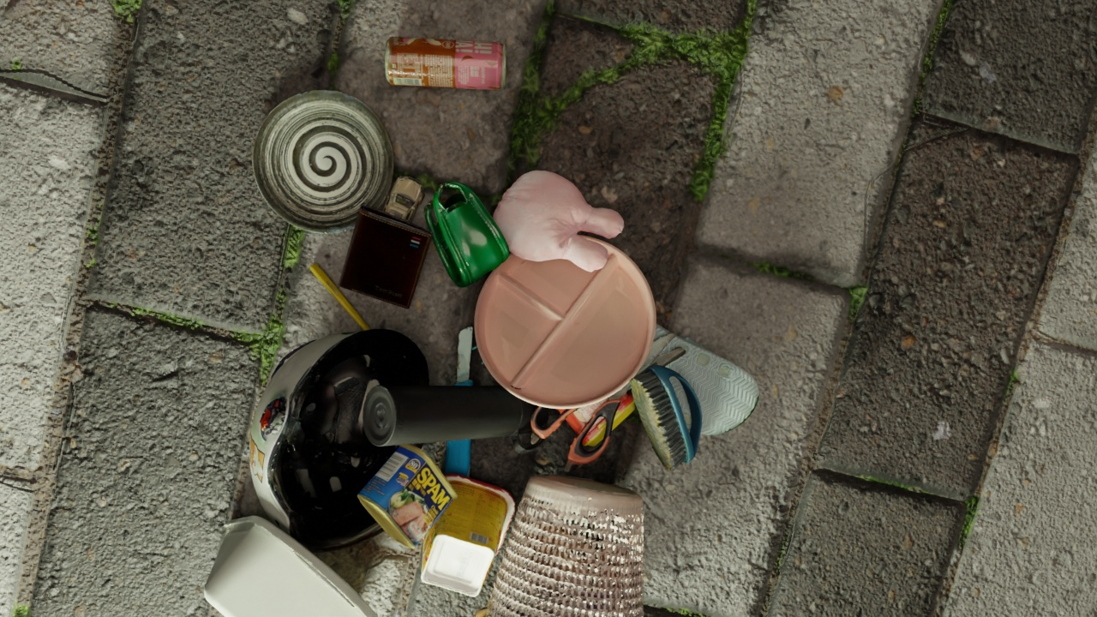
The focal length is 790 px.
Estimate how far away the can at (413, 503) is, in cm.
93.5
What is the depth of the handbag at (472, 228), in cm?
96.8
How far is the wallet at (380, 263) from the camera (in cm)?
99.7
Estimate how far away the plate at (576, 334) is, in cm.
99.7
